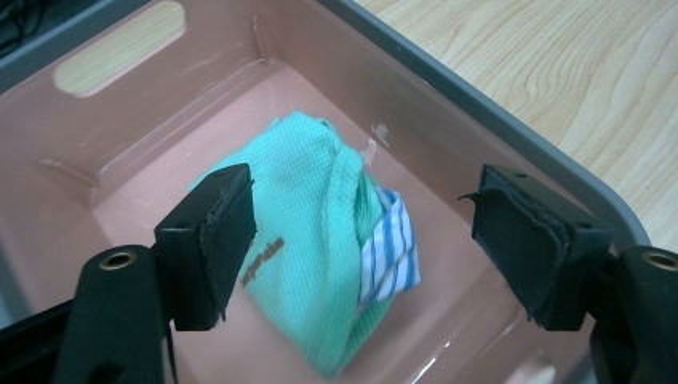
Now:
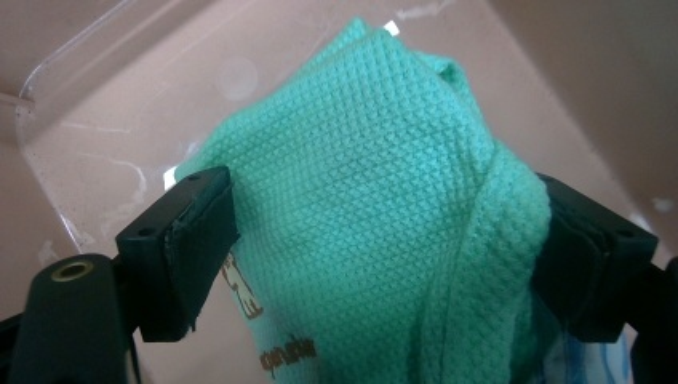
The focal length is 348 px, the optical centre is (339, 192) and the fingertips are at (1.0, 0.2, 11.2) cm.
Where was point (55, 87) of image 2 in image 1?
[114, 175]
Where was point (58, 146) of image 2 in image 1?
[113, 206]
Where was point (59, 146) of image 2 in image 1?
[114, 205]
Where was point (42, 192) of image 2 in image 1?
[101, 232]
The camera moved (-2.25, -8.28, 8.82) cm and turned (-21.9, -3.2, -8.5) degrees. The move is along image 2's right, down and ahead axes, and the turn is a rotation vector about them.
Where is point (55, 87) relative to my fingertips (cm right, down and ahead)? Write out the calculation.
Match in image 1: (114, 175)
Lens distortion: small
With the camera's turn undone = (114, 175) rotated by (21.9, 3.2, 8.5) degrees = (132, -1)
Parallax in y = -1 - 87 = -88 px
Pixels from centre = -1 - 192 = -193 px
Depth = (focal length * move down - pixels from centre * move ahead) / parallax = (348 * (-8.28) - (-193) * 8.82) / (-88) = (-2881.44 - (-1702.26)) / (-88) = -1179.18 / (-88) = 13.4 cm
Right of the camera ~ -11.1 cm
Down from the camera ~ -4.1 cm
Offset = (right, down, depth) - fingertips = (-11.1, -4.1, 13.4) - (1.0, 0.2, 11.2) = (-12.1, -4.3, 2.2) cm
Between the fingers? no
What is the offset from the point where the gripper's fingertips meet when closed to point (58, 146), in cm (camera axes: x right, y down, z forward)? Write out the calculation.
Match in image 1: (113, 206)
Lens distortion: small
With the camera's turn undone = (113, 206) rotated by (21.9, 3.2, 8.5) degrees = (134, 36)
Parallax in y = 36 - 146 = -110 px
Pixels from centre = 36 - 192 = -156 px
Depth = (focal length * move down - pixels from centre * move ahead) / parallax = (348 * (-8.28) - (-156) * 8.82) / (-110) = (-2881.44 - (-1375.92)) / (-110) = -1505.52 / (-110) = 13.7 cm
Right of the camera = (x - centre x) * depth / focal length = (58 - 339) * 13.7 / 348 = -11.1 cm
Down from the camera = (y - centre y) * depth / focal length = (146 - 192) * 13.7 / 348 = -1.8 cm
Offset = (right, down, depth) - fingertips = (-11.1, -1.8, 13.7) - (1.0, 0.2, 11.2) = (-12.1, -2.0, 2.5) cm
Between the fingers? no
